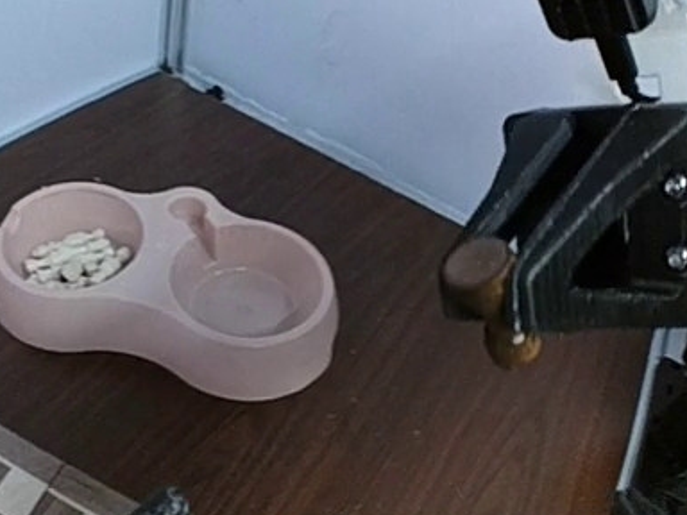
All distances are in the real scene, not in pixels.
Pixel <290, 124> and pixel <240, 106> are 0.085 m apart.
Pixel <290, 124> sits 0.794 m from the camera.
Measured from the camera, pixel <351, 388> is 0.473 m away.
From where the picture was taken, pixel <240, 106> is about 0.820 m away.
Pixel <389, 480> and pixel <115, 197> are 0.327 m apart.
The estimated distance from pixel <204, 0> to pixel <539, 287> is 0.761 m.
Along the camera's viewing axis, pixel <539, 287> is 0.128 m out.
